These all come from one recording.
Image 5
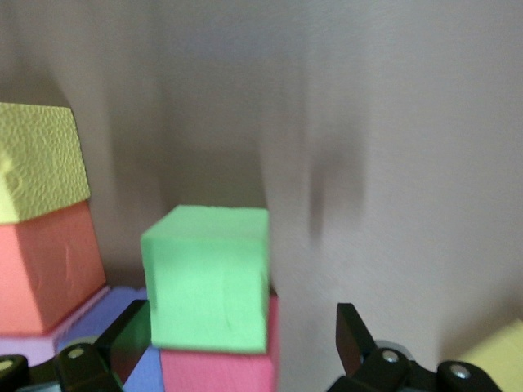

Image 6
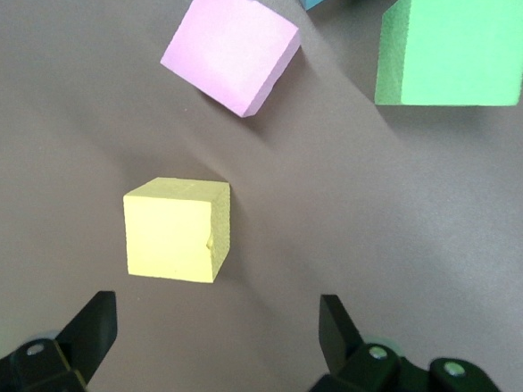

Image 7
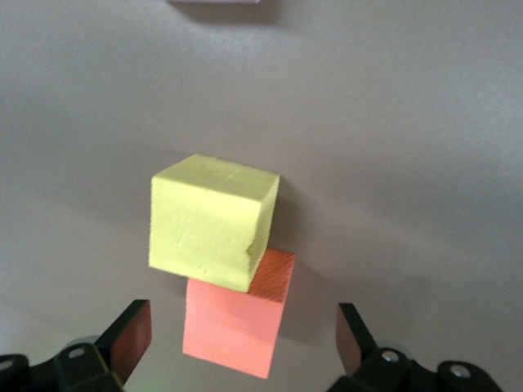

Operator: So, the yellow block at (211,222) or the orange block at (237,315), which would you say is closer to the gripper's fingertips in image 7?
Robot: The orange block
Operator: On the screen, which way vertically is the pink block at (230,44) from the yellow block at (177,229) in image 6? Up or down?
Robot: Up
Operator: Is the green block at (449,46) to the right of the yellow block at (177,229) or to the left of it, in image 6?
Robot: Right
